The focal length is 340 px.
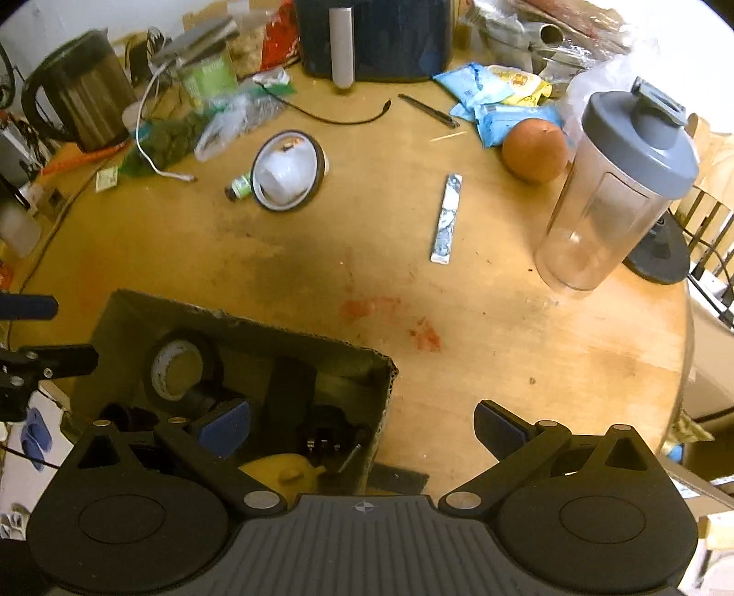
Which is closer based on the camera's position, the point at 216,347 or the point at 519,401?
the point at 519,401

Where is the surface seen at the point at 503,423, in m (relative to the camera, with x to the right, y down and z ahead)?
(0.048, 0.036, 0.108)

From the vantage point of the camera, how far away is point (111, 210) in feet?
1.28

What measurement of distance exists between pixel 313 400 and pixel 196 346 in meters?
0.11

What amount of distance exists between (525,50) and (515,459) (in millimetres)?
558

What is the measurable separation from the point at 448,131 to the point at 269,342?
1.179 feet

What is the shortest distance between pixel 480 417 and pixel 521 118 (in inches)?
15.96

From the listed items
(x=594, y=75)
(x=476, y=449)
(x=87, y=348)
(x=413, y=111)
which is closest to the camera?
(x=87, y=348)

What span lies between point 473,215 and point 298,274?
0.606ft

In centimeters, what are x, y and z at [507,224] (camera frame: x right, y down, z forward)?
(14.7, -9.6, 32.2)

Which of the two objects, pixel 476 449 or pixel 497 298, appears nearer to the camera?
pixel 476 449

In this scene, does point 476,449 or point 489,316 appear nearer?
point 476,449

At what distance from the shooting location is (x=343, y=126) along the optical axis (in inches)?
16.34

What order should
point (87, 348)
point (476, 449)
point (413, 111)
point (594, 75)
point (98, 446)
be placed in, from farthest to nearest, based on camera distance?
point (413, 111) > point (594, 75) > point (476, 449) > point (87, 348) > point (98, 446)

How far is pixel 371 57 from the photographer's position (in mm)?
422

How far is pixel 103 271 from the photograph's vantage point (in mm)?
339

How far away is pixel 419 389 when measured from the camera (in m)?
0.26

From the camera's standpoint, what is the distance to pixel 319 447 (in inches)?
8.62

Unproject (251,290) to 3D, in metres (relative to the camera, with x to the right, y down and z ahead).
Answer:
(-0.104, -0.026, 0.306)

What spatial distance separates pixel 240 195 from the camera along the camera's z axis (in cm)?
34.8

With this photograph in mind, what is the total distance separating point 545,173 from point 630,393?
246 millimetres

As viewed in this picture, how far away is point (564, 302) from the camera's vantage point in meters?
0.28

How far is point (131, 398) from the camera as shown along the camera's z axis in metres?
0.26
